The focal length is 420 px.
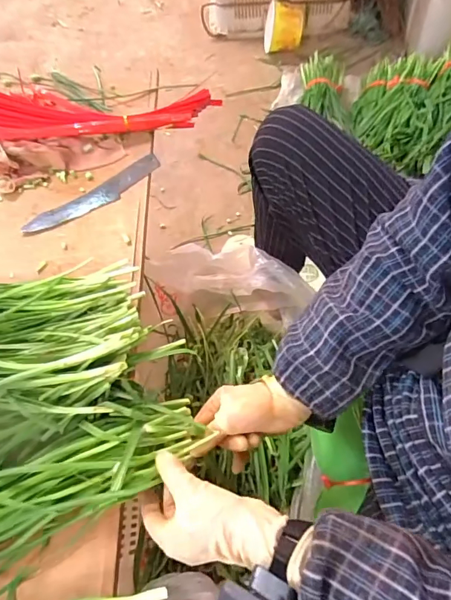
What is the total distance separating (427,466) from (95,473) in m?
0.31

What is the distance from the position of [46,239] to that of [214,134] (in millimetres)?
747

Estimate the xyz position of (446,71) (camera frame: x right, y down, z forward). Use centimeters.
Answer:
(53.0, -54.9, 100.8)

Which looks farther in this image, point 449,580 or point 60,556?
point 60,556

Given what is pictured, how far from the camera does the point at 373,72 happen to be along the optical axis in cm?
117.7

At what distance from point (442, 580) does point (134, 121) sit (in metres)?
0.65

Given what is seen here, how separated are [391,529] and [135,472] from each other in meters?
0.24

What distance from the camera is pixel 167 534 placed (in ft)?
1.25

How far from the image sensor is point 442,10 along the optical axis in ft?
3.40

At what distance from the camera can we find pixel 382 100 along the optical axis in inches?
40.62

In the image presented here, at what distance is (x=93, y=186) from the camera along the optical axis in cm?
61.8

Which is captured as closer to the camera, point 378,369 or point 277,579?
point 277,579

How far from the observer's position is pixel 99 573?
1.310 ft

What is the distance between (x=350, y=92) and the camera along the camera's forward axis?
1.24 m

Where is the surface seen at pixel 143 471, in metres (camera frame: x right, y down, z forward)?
(-0.082, 0.172, 0.421)

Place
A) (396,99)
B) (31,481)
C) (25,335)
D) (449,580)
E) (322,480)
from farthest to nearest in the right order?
1. (396,99)
2. (322,480)
3. (25,335)
4. (31,481)
5. (449,580)

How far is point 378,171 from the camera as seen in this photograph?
0.49 m

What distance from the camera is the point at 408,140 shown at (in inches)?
35.86

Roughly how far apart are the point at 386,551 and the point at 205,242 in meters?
0.82

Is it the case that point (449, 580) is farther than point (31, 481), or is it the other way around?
point (31, 481)

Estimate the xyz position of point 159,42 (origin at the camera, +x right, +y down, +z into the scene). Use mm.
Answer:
(-215, -843, 1375)

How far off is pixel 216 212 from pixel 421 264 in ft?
2.50

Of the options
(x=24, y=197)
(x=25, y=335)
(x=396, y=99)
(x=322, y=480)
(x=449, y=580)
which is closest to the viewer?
(x=449, y=580)
